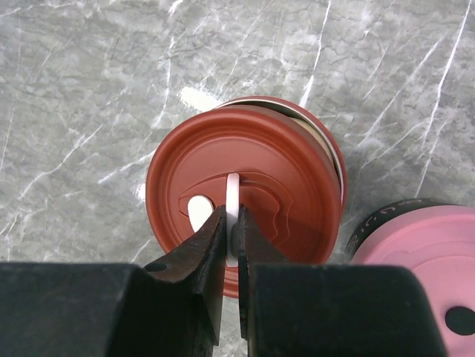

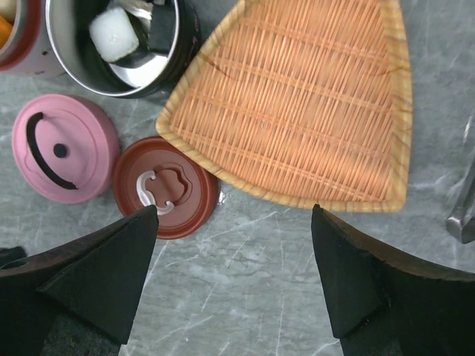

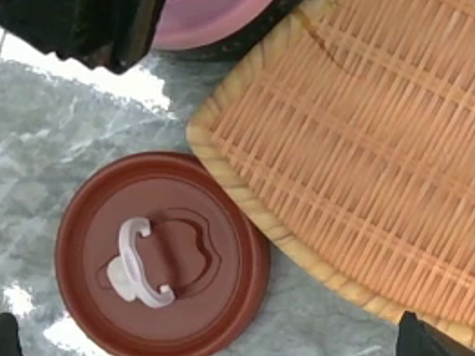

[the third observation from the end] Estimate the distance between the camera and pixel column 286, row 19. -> Approximately 242 mm
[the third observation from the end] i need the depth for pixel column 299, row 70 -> Approximately 243 mm
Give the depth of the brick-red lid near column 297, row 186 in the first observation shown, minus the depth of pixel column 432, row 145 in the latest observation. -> -209 mm
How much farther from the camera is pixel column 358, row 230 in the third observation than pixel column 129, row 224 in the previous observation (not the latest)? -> 239 mm
